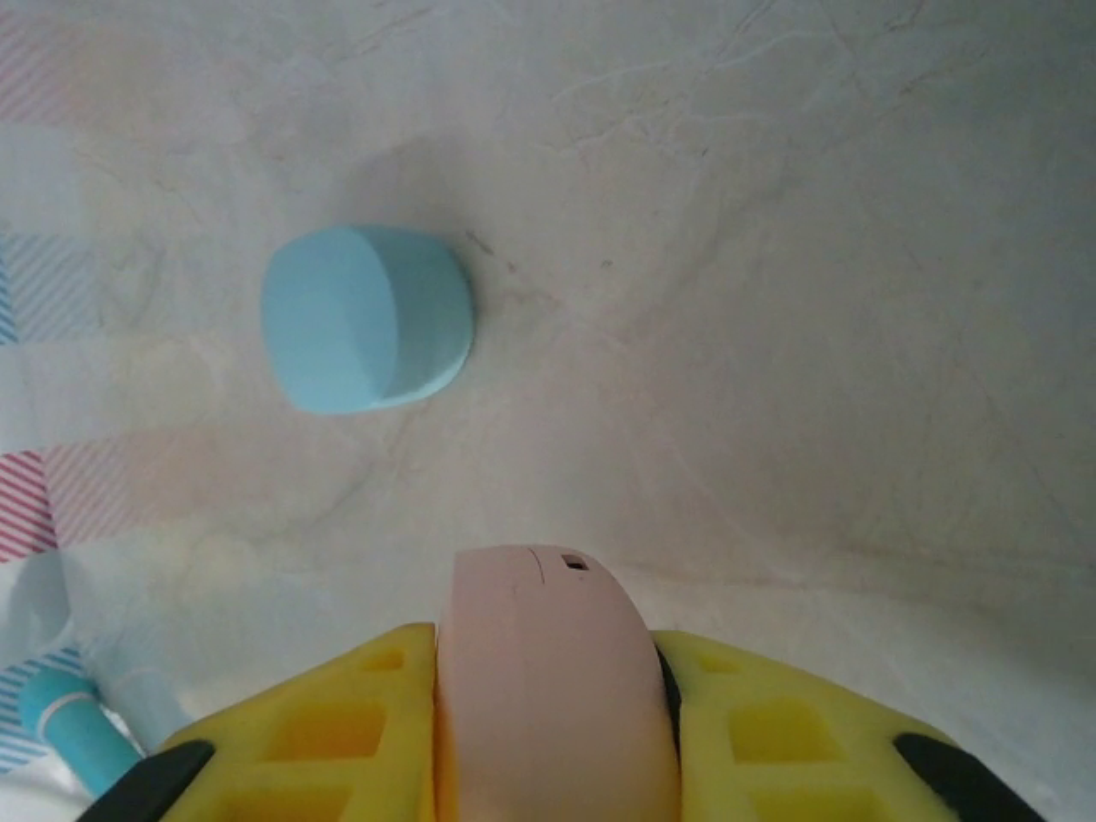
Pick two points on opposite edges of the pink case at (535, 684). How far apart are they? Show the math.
Actual span ≈ 2.5 cm
Edges: (437, 684), (663, 684)
Span in pixels = 663 − 437 = 226 px
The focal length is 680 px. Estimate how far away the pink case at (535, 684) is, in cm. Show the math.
Depth = focal length × actual span / span in pixels = 680 × 2.5 / 226 = 7.5 cm
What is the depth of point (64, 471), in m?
0.46
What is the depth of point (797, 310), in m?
0.10
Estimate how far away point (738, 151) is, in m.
0.10
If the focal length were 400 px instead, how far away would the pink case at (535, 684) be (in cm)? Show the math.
Depth = focal length × actual span / span in pixels = 400 × 2.5 / 226 = 4.4 cm
